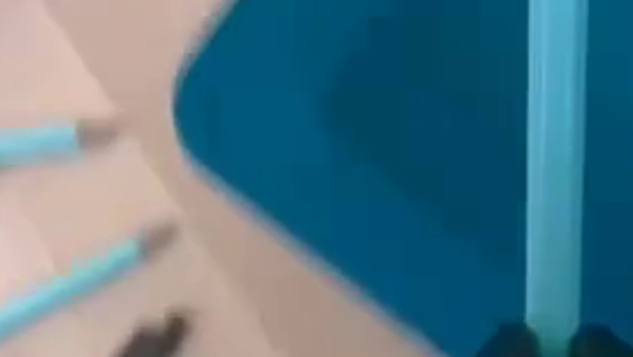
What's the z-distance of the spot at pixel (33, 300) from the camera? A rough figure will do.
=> 11 inches.
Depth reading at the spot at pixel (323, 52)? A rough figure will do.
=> 9 inches.
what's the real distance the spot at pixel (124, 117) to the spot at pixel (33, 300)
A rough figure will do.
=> 3 inches.
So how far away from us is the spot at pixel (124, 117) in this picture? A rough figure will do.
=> 10 inches.
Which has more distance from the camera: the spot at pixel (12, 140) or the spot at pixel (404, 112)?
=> The spot at pixel (12, 140).
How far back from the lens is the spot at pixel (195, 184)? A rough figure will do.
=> 10 inches.
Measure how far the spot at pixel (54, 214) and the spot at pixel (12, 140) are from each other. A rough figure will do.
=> 1 inch.
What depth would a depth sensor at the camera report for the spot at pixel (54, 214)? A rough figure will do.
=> 11 inches.
